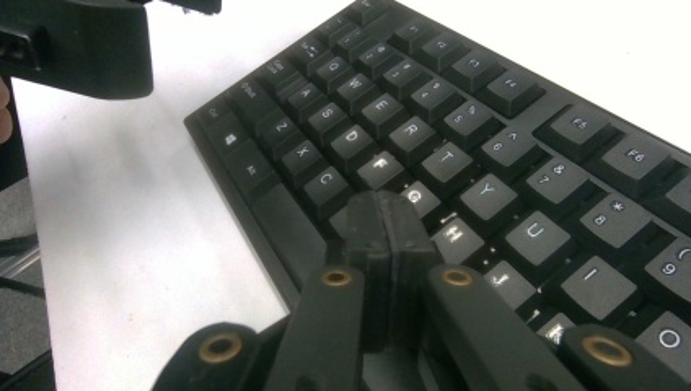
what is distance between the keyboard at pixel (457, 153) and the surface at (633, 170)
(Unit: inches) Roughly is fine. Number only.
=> 2
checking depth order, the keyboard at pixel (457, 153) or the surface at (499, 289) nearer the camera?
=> surface at (499, 289)
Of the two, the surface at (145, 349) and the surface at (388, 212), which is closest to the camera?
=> surface at (388, 212)
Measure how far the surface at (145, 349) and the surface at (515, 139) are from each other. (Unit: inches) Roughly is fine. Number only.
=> 6
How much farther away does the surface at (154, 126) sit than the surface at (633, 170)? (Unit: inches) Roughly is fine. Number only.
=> 4
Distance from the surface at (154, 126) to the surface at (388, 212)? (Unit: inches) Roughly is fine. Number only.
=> 7
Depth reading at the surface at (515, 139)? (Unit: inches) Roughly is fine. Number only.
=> 5
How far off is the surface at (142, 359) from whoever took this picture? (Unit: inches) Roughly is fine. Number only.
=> 5
